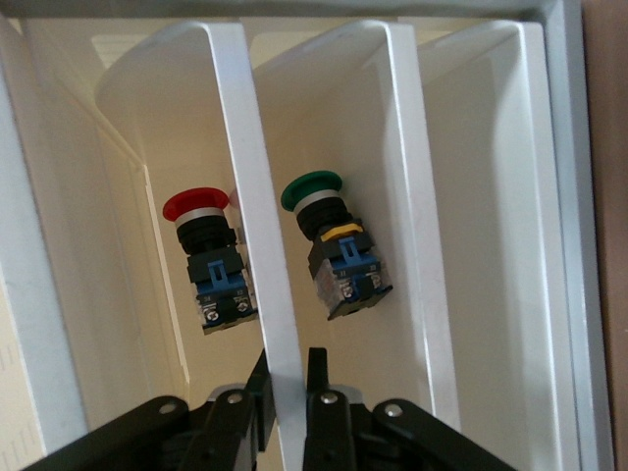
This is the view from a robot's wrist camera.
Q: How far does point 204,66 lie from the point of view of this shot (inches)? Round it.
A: Around 6 in.
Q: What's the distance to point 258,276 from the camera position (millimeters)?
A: Around 132 mm.
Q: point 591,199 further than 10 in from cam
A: No.
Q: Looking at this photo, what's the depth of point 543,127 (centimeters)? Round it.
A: Around 17 cm.
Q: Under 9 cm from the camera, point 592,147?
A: No.
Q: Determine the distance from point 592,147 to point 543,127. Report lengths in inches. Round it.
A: Around 1 in.
